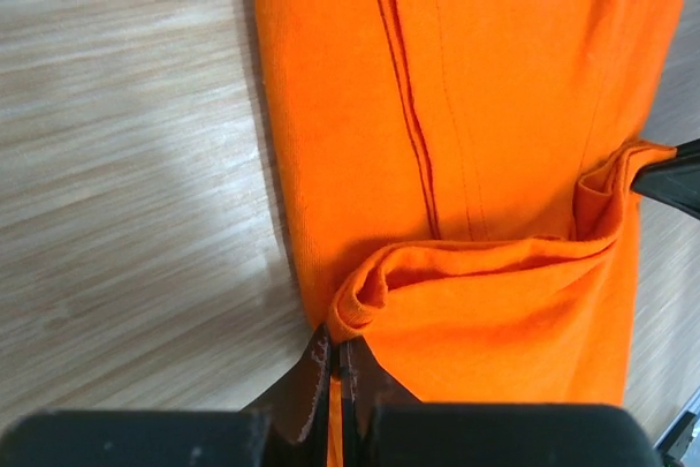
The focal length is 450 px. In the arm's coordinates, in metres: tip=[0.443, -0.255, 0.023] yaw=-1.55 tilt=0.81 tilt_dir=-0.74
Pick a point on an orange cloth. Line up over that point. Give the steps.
Orange cloth: pixel (461, 155)
Going straight down, the gripper lands at: (325, 326)
Error right in the picture: about 0.057 m
Error up in the picture: about 0.055 m
Picture right, in the arm's axes = (cos(yaw), sin(yaw)) = (cos(-1.55), sin(-1.55)) = (0.021, -1.000)
Picture up, in the arm's axes = (-sin(yaw), cos(yaw)) = (1.000, 0.021)
Move = error right * picture right + error up * picture up = 0.057 * (0.021, -1.000) + 0.055 * (1.000, 0.021) = (0.056, -0.056) m
New position = tip + move = (0.443, -0.255) + (0.056, -0.056) = (0.499, -0.311) m
Distance to move = sqrt(0.056^2 + (-0.056)^2) = 0.079 m
Lined up before the move (within 0.02 m)? 0.079 >= 0.02, so no
